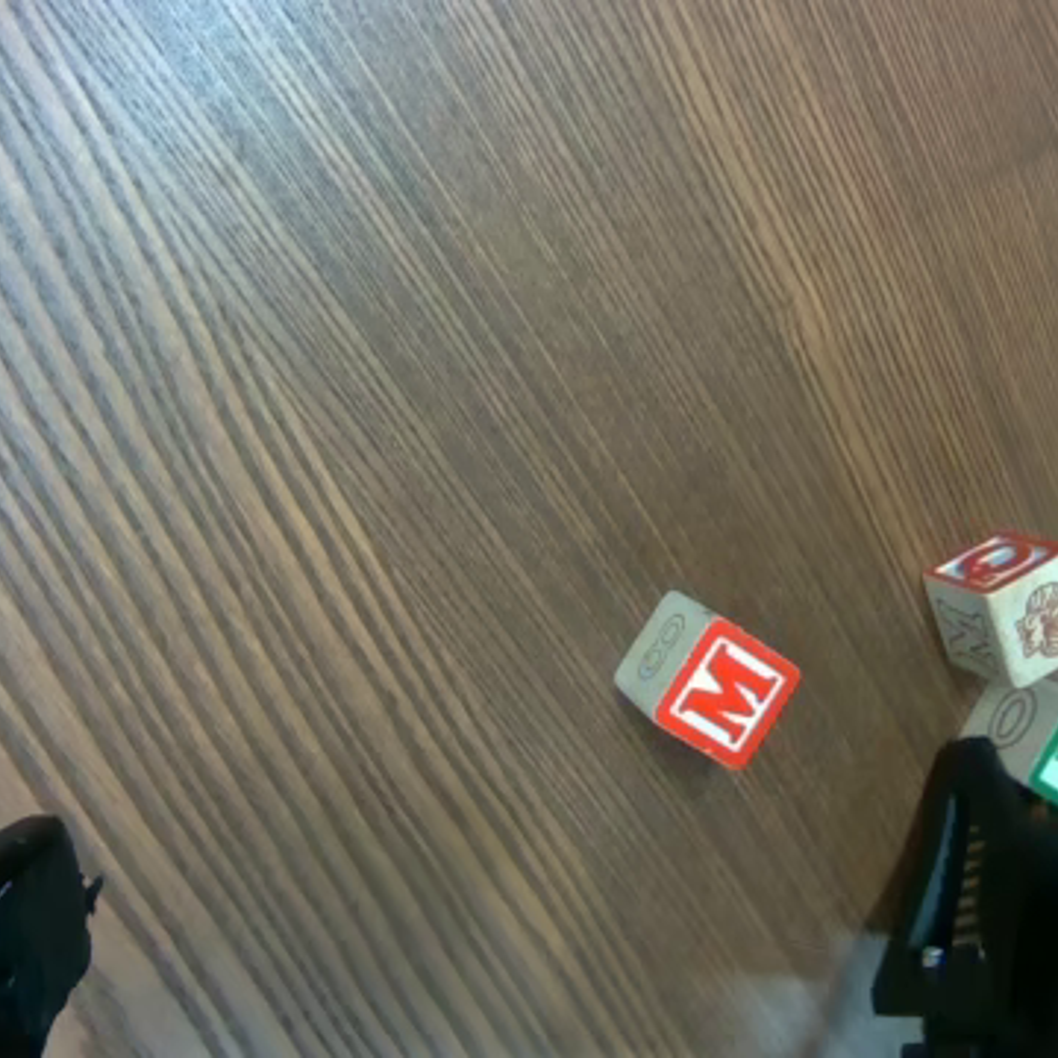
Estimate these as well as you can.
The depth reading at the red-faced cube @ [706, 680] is 9 in.
